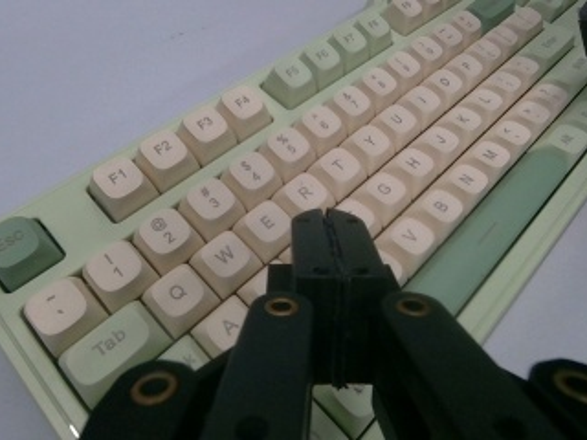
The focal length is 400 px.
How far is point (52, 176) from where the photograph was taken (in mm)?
181

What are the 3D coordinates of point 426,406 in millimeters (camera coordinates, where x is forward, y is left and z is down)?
(55, -18, 25)

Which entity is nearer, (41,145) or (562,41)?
(41,145)

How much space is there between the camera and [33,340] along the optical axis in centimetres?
11.4

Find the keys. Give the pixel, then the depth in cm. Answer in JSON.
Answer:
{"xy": [310, 193], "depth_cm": 14.7}

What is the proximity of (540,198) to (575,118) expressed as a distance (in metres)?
0.056

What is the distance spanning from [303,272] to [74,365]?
2.97 inches

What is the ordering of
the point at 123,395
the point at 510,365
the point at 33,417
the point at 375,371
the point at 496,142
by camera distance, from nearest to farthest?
the point at 123,395 < the point at 375,371 < the point at 33,417 < the point at 510,365 < the point at 496,142

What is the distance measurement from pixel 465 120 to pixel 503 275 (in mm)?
72

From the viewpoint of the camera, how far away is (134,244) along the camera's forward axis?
5.26 inches

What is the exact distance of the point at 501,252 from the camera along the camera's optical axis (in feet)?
0.472

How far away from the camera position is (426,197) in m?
0.152

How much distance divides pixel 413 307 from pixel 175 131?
118mm

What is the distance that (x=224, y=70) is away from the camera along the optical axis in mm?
230

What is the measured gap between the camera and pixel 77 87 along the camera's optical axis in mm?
215

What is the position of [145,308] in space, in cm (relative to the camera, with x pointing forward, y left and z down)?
(12.4, 4.7, 2.8)

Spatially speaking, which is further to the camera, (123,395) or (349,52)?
(349,52)

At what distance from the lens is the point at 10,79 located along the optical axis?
21.4 cm
